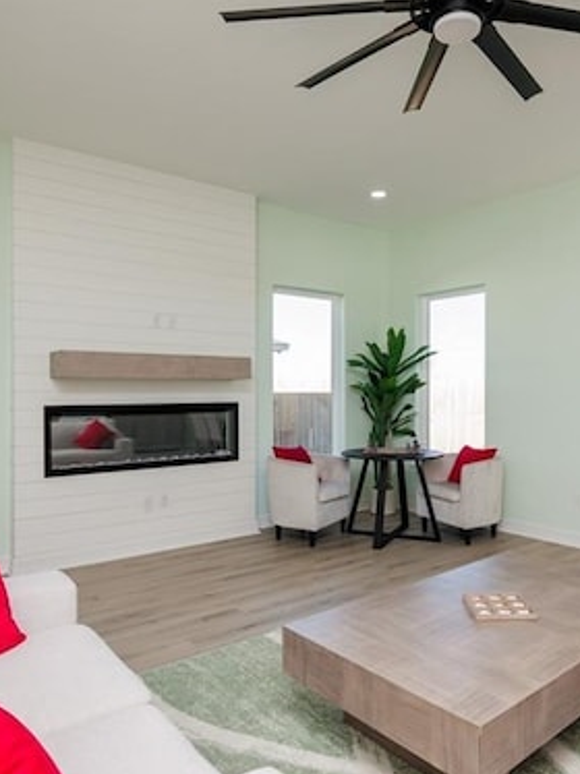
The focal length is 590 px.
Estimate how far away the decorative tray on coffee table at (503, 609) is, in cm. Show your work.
Edge pixels: (464, 607), (530, 607)
Real size: about 25.0 cm
Size in pixels = 530 - 464 = 66 px
Distance from the camera = focal length * real size / size in pixels = 590 * 25.0 / 66 = 223.5 cm
